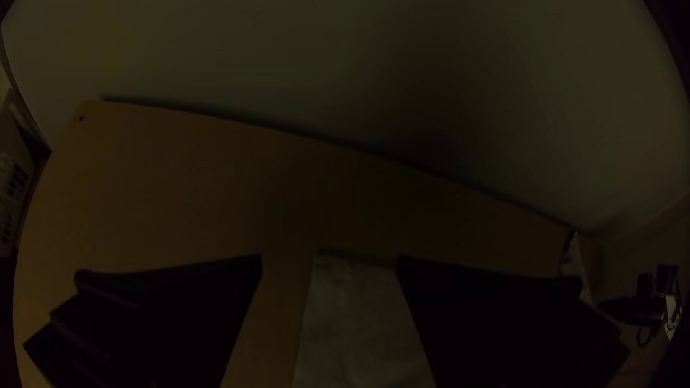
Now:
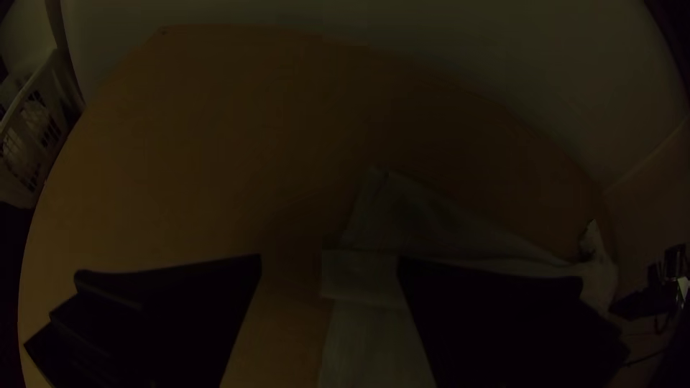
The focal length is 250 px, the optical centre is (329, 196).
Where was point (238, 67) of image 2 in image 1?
[164, 204]
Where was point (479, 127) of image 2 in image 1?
[494, 257]
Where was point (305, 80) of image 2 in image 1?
[257, 233]
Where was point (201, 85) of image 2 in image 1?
[121, 240]
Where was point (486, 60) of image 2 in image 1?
[523, 153]
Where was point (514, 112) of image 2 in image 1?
[535, 198]
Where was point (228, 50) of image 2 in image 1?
[154, 156]
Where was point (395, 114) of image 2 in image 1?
[386, 285]
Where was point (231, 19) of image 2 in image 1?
[164, 87]
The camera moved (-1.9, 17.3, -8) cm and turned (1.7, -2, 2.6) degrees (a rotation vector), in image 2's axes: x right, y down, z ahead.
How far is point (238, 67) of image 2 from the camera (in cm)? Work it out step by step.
Same point in image 1: (164, 204)
Lens distortion: too large to triangulate
Depth by eye: about 25.6 cm
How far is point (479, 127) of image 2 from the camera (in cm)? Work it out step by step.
Same point in image 1: (494, 257)
Lens distortion: too large to triangulate
Depth by eye: about 31.2 cm
